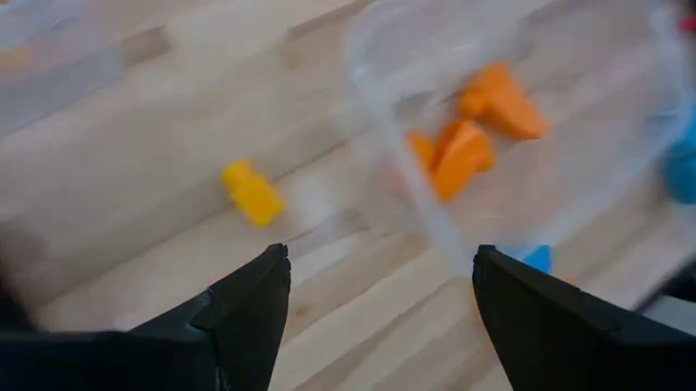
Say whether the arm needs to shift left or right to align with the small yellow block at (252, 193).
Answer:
left
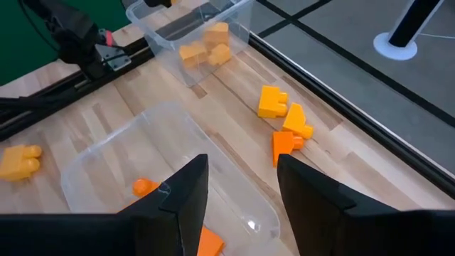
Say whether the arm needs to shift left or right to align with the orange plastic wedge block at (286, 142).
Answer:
right
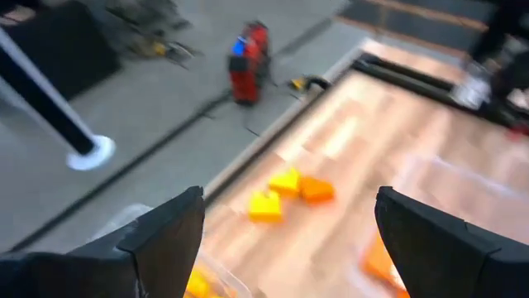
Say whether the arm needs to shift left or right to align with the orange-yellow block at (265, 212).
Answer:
left
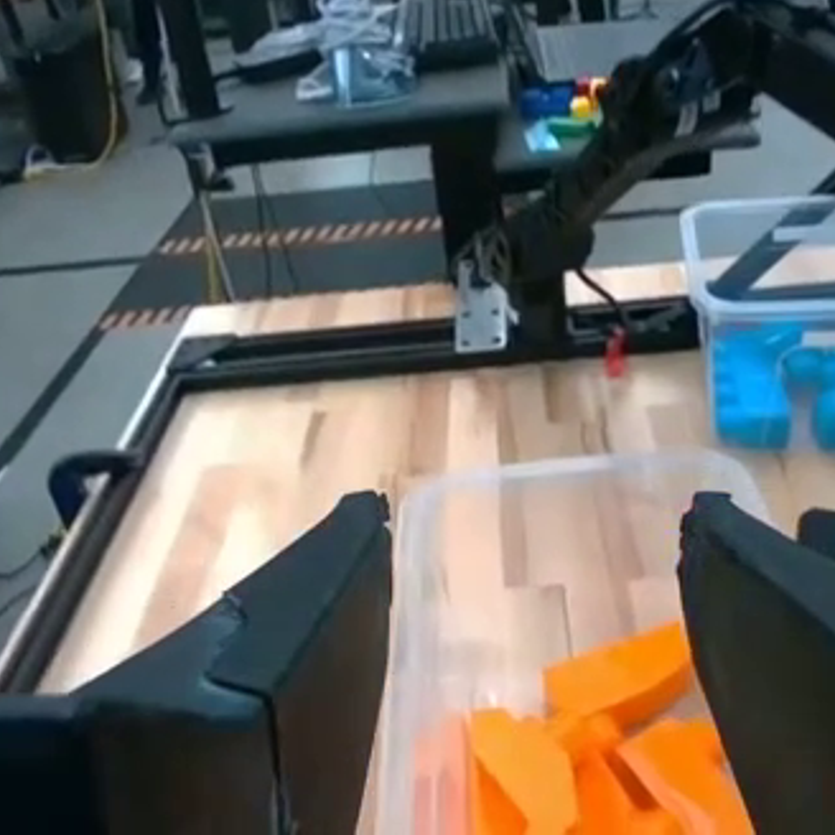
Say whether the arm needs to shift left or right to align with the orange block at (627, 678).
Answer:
right
